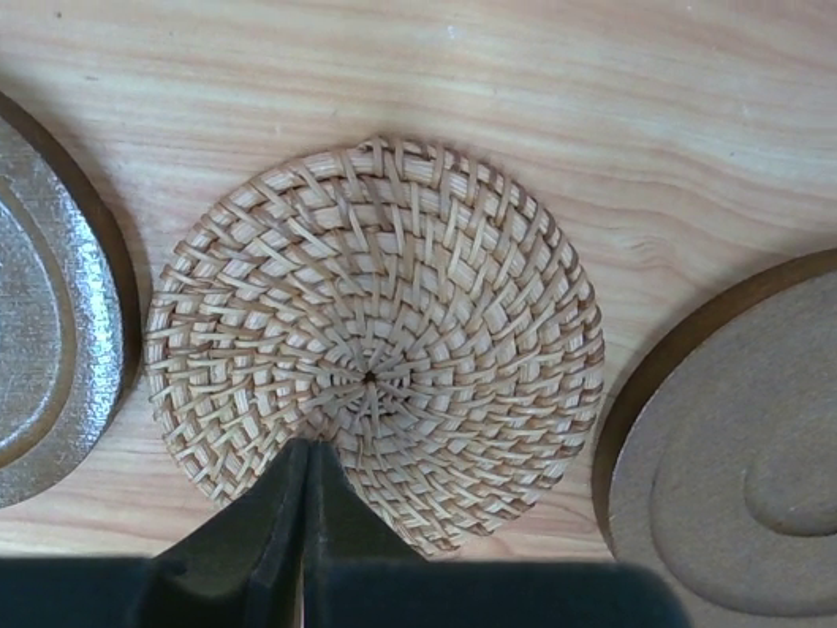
the tan woven coaster near (380,299) depth estimate (cm) = 14
the brown coaster near (722,481) offset from gripper (L/R) (cm; use signs: + is right) = +10
left or right the tan woven coaster near (380,299) = right
